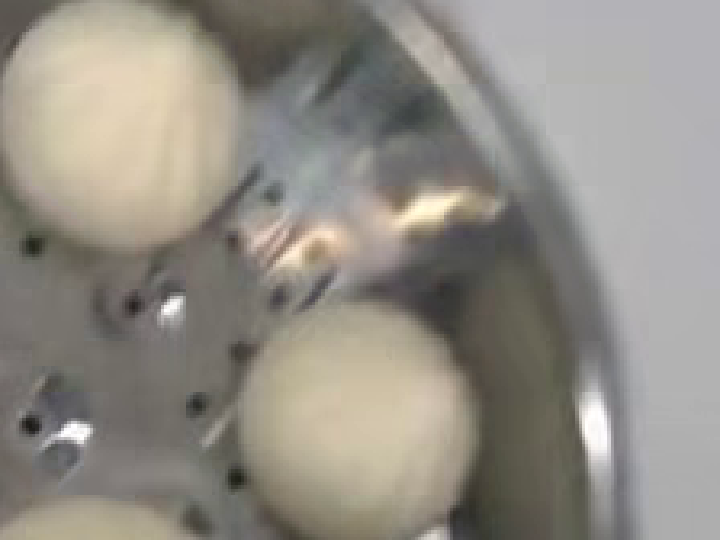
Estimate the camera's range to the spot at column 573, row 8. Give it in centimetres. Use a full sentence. The spot at column 573, row 8 lies at roughly 61.8 centimetres from the camera.
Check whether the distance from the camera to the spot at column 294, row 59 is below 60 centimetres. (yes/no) yes
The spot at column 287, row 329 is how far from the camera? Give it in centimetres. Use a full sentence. The range from the camera to the spot at column 287, row 329 is 31.9 centimetres.
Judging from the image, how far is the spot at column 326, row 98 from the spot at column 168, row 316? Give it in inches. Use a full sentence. The spot at column 326, row 98 and the spot at column 168, row 316 are 3.4 inches apart.
